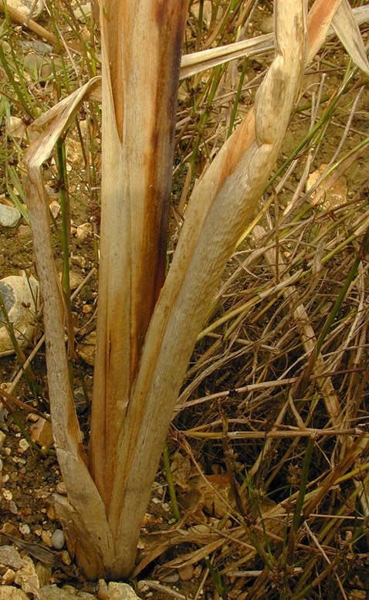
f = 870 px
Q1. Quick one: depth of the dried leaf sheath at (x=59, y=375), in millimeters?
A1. about 355 millimeters

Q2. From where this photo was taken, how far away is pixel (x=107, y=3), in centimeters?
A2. about 32.2 centimeters

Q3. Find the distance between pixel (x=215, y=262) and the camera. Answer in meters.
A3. about 0.323 meters

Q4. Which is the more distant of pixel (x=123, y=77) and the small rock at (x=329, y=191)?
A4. the small rock at (x=329, y=191)

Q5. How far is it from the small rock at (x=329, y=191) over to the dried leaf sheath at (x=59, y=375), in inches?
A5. about 11.1 inches

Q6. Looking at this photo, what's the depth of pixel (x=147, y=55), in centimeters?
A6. about 32.0 centimeters

